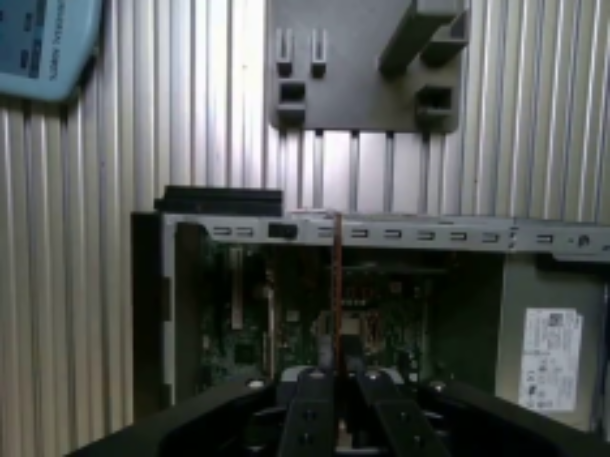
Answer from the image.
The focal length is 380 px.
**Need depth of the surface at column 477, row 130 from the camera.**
Roughly 412 millimeters.

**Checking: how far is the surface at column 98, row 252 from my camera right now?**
It's 414 millimeters away.

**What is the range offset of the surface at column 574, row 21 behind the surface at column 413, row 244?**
Around 153 millimeters deeper.

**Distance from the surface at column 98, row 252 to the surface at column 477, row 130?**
Around 440 millimeters, point to point.

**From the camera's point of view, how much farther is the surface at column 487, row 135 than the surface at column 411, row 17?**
By about 132 millimeters.

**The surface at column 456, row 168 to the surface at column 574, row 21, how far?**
I'd say 201 millimeters.

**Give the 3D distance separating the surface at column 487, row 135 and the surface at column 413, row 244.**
Just about 237 millimeters.

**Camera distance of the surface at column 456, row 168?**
It's about 416 millimeters away.

